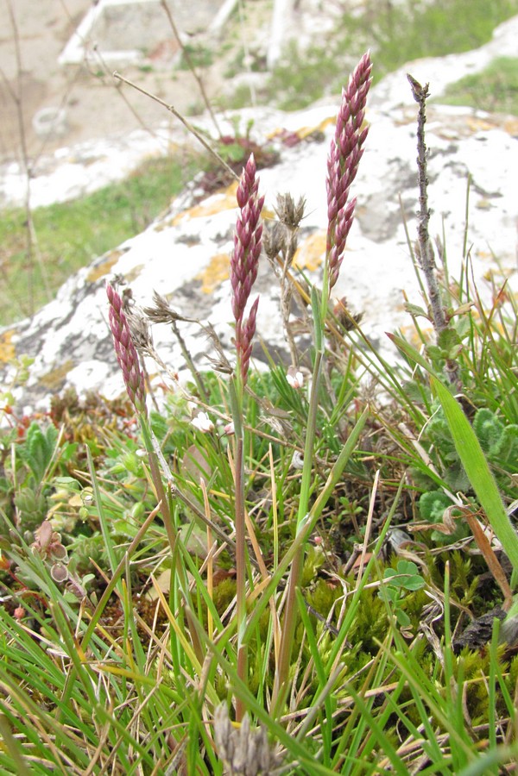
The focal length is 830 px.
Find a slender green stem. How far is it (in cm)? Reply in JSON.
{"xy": [300, 554], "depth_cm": 17.4}
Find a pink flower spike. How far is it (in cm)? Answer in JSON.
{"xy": [344, 164], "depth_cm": 16.2}
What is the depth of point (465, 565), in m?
0.215
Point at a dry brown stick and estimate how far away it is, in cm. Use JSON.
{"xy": [425, 221], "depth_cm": 21.0}
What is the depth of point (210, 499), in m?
0.239
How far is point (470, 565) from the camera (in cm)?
21.7
